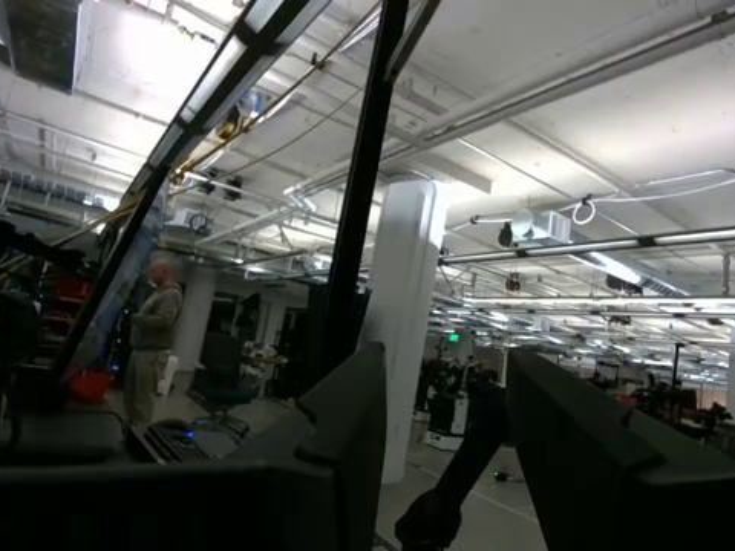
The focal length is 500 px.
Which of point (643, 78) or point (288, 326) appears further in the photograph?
point (288, 326)

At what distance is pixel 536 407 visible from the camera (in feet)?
0.278

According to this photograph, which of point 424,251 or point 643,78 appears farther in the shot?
point 424,251

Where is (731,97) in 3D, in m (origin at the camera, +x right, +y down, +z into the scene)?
(1.901, -0.935, 2.434)

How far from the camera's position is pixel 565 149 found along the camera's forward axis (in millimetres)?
3221

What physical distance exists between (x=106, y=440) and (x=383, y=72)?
0.832 metres

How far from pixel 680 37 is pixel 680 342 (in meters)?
3.537

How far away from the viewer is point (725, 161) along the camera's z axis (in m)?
2.943

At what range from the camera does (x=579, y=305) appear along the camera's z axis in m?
4.849

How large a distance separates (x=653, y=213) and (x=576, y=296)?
1296mm

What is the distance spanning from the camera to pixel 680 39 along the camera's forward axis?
6.437ft

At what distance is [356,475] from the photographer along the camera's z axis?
2.67 inches

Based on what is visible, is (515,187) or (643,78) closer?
(643,78)

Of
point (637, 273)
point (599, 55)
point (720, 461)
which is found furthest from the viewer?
point (637, 273)

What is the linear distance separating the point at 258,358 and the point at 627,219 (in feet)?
11.483

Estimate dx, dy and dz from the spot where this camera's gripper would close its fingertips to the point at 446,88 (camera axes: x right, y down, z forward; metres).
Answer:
(0.458, -1.145, 2.844)

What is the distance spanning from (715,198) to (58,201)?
558.8cm

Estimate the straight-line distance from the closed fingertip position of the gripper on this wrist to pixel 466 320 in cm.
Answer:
498.1

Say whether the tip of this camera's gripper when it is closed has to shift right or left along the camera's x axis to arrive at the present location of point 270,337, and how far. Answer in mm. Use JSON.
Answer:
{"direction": "left", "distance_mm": 929}

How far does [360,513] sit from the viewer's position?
0.072m

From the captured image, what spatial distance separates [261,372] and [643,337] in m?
3.716

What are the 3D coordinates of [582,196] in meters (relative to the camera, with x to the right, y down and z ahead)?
(1.686, -0.618, 3.759)

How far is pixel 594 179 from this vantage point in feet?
11.478

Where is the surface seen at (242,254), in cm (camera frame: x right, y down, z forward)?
(-121.8, -20.3, 500.6)

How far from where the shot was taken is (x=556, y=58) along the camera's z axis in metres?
2.495

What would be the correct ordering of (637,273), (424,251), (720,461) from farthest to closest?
1. (637,273)
2. (424,251)
3. (720,461)

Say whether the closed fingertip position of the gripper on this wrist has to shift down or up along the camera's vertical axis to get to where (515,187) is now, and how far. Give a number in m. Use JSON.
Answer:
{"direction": "up", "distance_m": 0.720}
